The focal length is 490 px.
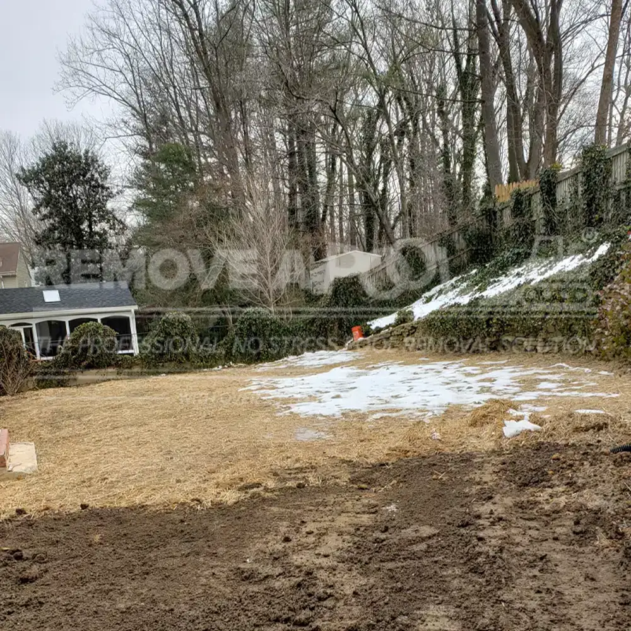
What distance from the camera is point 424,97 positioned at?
18406mm

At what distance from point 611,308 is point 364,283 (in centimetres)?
853

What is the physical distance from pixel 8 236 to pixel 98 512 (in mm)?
28235

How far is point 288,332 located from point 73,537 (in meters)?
10.8

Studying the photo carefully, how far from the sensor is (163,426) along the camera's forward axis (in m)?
5.03

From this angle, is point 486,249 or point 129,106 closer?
point 486,249

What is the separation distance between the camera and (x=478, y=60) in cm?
1667

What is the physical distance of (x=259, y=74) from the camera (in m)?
17.2

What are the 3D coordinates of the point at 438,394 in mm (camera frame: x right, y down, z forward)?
(1392, 891, 5527)

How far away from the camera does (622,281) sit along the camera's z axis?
5891 mm

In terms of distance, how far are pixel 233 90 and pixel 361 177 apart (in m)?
6.92

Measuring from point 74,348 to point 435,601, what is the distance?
11.1 meters

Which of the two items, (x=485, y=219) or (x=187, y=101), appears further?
(x=187, y=101)

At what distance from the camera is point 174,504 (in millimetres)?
2781

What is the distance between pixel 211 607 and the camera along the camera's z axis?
1.71 metres

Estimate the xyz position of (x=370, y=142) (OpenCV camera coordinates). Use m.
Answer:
(2.07, -6.49, 18.31)

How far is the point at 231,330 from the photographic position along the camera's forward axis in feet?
42.5

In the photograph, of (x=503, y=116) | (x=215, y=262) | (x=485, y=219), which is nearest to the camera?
(x=485, y=219)

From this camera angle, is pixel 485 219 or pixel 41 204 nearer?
pixel 485 219

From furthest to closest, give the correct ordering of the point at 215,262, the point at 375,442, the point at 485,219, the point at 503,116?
the point at 503,116 > the point at 215,262 > the point at 485,219 > the point at 375,442

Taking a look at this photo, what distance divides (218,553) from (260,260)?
40.8 ft

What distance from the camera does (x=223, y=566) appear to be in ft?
6.59

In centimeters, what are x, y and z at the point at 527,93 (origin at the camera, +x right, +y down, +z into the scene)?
(688, -723, 1584)
